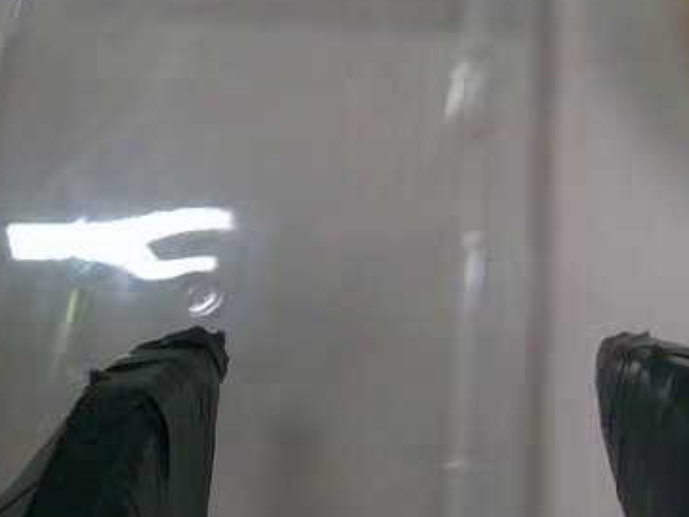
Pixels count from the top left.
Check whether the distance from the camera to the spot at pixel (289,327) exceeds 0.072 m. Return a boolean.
true
